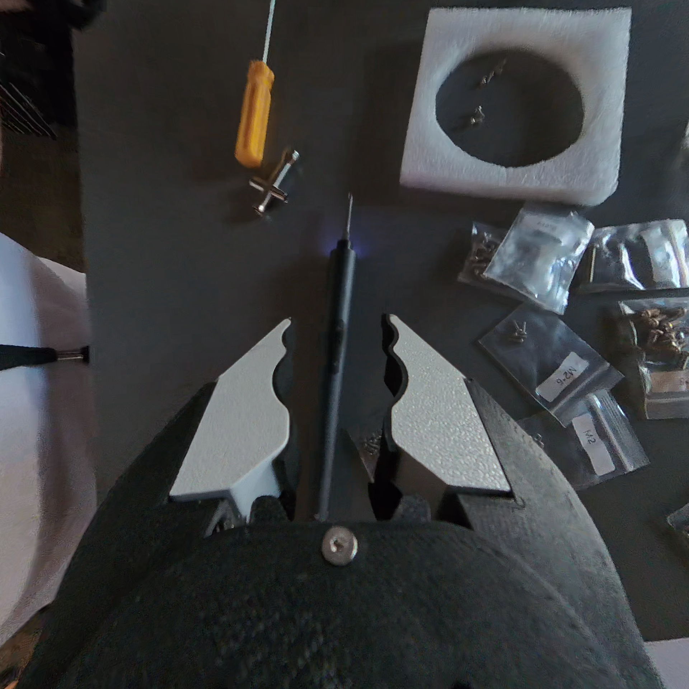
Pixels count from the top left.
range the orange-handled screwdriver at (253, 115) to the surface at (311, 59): 7 cm
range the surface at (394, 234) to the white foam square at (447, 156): 5 cm
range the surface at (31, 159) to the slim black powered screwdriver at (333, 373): 215 cm
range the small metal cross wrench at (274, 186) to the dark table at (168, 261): 9 cm
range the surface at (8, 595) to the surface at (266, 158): 30 cm
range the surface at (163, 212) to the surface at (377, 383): 18 cm
